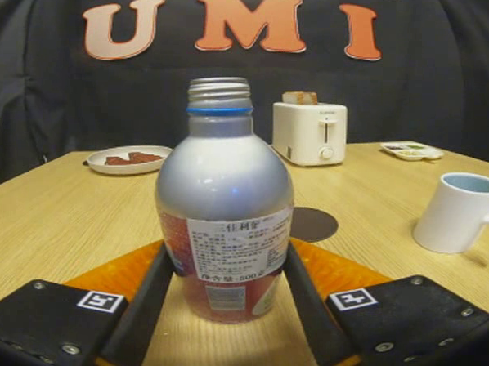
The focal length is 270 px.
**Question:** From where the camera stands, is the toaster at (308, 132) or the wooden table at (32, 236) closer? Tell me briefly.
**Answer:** I'd say the wooden table.

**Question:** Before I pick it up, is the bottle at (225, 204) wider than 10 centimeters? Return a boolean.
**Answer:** False

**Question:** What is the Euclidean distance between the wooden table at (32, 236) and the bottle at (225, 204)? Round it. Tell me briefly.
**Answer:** Close to 27 centimeters.

